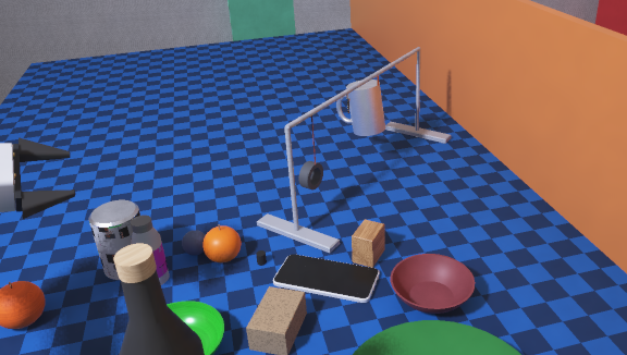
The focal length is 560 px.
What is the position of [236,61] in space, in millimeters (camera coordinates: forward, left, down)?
(1877, 256, -390)

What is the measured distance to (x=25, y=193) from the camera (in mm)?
641

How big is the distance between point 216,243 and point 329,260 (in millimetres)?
183

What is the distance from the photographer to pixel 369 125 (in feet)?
3.652

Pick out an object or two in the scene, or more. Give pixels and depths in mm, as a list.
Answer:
- ball [193, 242]: 934 mm
- box [277, 321]: 752 mm
- mug [365, 109]: 1098 mm
- bowl [432, 282]: 850 mm

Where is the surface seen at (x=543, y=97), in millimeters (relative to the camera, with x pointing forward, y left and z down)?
(974, -412, -143)

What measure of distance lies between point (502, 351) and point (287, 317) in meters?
0.280

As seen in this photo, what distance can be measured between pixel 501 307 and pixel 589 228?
0.242 metres

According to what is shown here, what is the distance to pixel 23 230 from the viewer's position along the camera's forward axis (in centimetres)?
106.3

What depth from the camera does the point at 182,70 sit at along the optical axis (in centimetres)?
182.9

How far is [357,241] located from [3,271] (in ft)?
1.929

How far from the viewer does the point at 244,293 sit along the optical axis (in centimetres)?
86.7

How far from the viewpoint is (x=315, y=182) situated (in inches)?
39.51

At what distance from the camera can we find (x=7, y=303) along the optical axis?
80.4 cm

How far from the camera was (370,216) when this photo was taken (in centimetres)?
102.5
